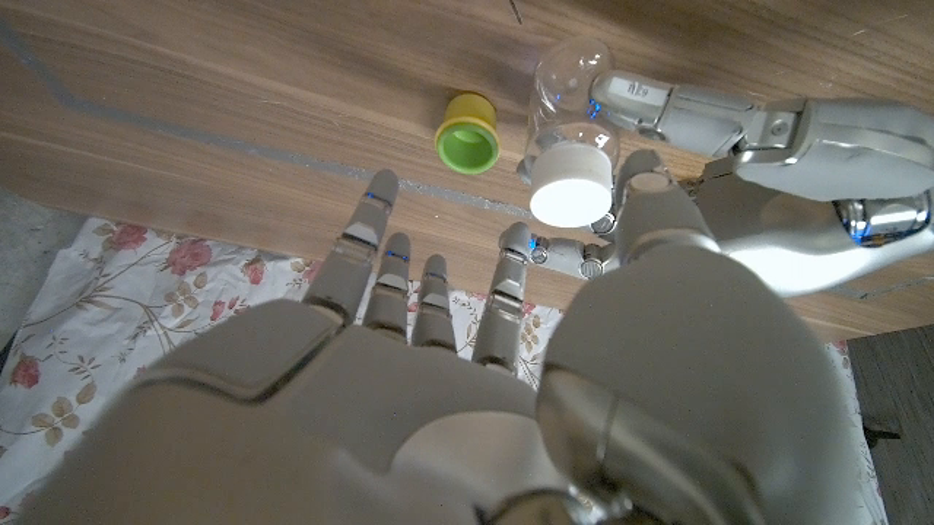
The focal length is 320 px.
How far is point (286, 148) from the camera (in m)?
0.331
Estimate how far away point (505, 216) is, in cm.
40.1
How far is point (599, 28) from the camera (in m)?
0.214
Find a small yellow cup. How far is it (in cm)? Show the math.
Location: (464, 137)
Edges: (437, 134), (496, 134)
Size in the image = 496 - 437 = 59 px
Physical size ≈ 4.6 cm
Distance from the camera = focal length * physical size / size in the image = 320 * 4.6 / 59 = 24.9 cm
